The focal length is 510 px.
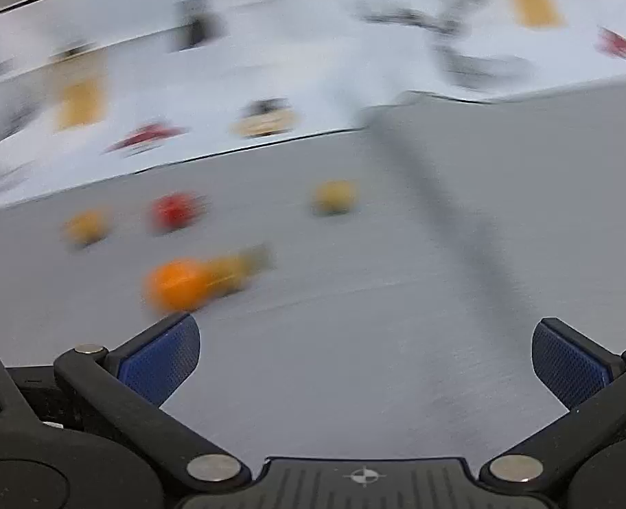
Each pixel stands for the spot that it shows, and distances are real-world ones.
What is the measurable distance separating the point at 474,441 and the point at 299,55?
0.49 m

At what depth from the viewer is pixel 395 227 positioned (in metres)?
0.39

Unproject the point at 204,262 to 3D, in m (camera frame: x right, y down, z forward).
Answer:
(-0.085, 0.007, 0.399)

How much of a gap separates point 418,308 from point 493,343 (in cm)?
5.6

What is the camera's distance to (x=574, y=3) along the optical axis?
571 millimetres

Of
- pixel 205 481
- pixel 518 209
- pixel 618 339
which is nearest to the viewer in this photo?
pixel 205 481

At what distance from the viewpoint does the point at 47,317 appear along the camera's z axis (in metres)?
0.38

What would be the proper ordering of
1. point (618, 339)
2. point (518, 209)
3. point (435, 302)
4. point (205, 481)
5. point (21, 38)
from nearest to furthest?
1. point (205, 481)
2. point (618, 339)
3. point (435, 302)
4. point (518, 209)
5. point (21, 38)

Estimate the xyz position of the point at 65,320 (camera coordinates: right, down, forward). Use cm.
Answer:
(-19.6, 5.6, 37.3)

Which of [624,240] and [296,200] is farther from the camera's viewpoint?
[296,200]

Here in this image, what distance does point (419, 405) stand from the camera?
0.921ft

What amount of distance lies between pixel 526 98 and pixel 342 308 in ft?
1.07

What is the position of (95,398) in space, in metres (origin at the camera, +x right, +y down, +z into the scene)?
(-0.036, 0.024, 0.078)

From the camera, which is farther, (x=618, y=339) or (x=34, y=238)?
(x=34, y=238)

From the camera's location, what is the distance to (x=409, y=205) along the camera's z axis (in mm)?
401

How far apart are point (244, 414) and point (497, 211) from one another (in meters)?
0.24

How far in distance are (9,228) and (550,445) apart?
541mm

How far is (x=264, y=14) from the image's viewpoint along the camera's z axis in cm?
58.4

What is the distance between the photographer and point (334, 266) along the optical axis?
1.224ft

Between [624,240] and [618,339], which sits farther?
[624,240]

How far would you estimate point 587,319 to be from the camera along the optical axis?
29.4cm

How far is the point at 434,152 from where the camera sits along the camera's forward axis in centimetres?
42.9

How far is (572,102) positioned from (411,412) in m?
0.39
